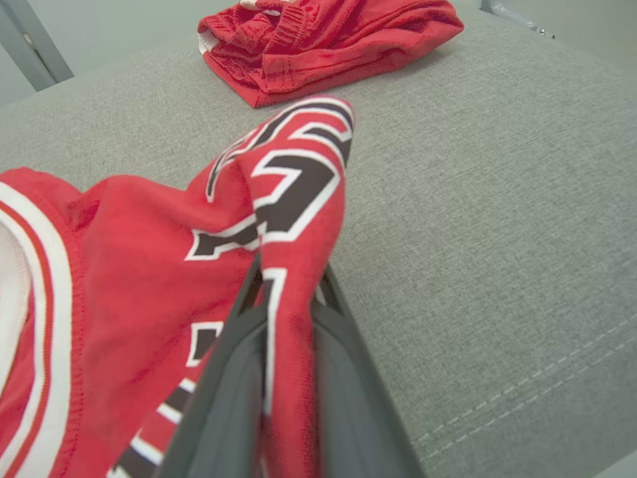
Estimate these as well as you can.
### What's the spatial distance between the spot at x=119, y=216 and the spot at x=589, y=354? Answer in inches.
7.4

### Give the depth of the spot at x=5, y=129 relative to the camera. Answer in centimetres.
31.1

